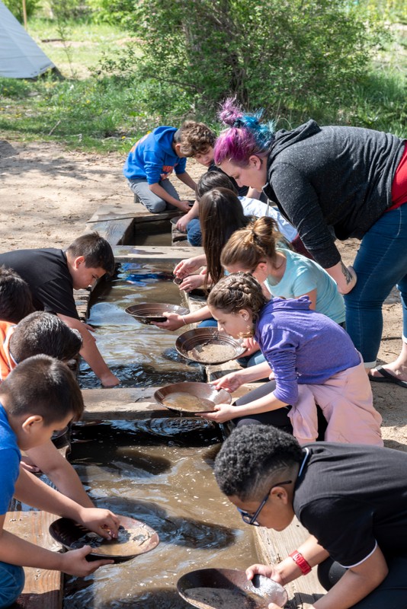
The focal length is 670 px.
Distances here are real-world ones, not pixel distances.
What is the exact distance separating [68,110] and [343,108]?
16.0 feet

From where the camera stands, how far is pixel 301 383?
2.87 meters

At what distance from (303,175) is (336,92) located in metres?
7.84

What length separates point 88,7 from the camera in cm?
2988

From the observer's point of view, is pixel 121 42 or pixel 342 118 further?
pixel 121 42

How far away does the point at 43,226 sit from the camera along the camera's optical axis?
21.6 feet

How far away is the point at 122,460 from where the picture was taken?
10.7ft

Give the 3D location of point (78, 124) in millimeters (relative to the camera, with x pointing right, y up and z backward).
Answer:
(-2080, 3008, -11188)

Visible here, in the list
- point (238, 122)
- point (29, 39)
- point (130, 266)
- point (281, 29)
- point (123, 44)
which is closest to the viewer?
point (238, 122)

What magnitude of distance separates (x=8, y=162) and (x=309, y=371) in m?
7.24

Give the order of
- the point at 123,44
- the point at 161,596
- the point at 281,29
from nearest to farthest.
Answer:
the point at 161,596 < the point at 281,29 < the point at 123,44

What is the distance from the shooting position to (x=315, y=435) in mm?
2818

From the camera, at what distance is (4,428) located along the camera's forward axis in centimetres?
202

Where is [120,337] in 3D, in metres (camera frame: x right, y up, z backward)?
(-0.57, -0.23, -4.61)

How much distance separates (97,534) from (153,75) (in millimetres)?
9681

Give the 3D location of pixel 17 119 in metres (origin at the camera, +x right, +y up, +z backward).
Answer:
(-3.24, 3.22, -11.69)

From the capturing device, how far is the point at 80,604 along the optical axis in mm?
2373

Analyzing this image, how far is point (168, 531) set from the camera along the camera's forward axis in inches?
109

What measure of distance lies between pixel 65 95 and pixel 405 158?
11149 millimetres

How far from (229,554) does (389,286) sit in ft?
5.26

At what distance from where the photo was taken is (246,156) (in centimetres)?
335

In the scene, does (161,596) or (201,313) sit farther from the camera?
(201,313)

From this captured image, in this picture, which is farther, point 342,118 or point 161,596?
point 342,118
